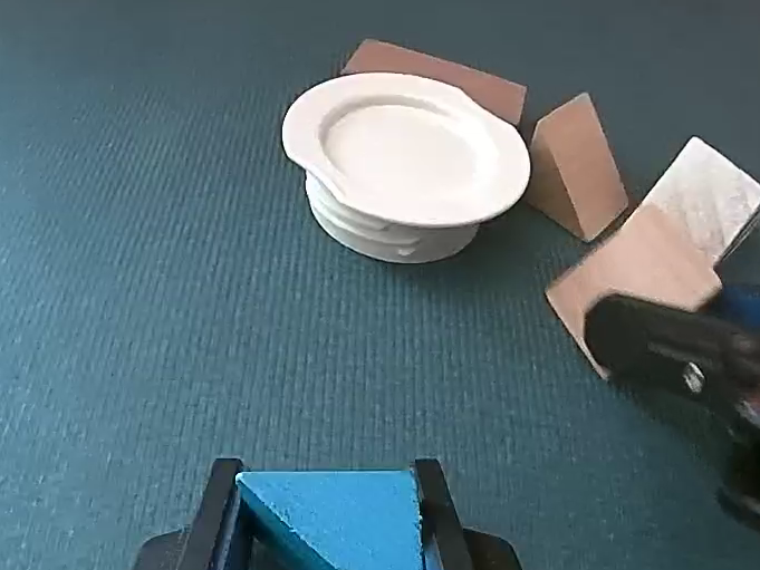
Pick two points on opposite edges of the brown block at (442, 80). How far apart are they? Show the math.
True size ≈ 5.9 cm
Edge pixels: (353, 53), (524, 105)
Size in the image = √((524 - 353)² + (105 - 53)²) = 179 px
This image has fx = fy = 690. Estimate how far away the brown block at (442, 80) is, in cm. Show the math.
Depth = focal length · true size / size in the image = 690 · 5.9 / 179 = 22.7 cm
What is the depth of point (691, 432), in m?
0.153
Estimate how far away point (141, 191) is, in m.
0.190
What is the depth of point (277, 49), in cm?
24.9
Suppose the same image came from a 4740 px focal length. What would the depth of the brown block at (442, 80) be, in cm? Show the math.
Depth = focal length · true size / size in the image = 4740 · 5.9 / 179 = 156.2 cm
